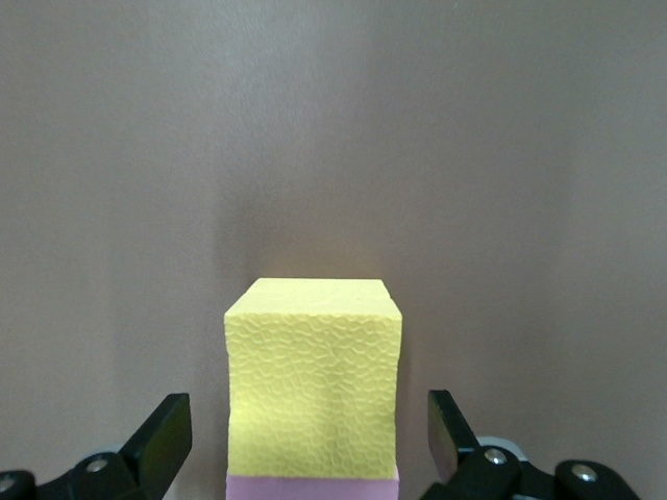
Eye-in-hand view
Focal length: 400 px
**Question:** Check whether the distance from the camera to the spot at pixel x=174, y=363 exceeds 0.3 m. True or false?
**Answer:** false

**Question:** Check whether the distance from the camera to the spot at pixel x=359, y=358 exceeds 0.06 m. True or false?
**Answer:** true

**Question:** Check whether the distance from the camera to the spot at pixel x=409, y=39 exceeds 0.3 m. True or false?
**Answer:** false

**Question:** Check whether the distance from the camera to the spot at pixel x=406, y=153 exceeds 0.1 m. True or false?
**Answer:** true

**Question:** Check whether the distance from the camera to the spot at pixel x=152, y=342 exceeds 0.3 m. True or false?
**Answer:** false

